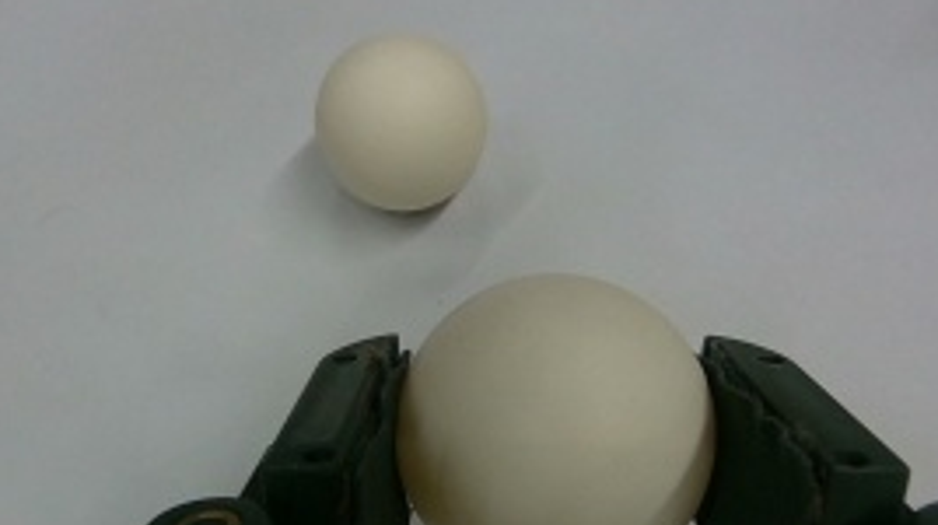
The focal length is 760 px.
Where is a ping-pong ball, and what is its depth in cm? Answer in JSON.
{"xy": [554, 411], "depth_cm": 7.3}
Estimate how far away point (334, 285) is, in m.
0.186
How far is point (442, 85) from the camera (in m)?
0.166
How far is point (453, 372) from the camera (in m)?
0.078
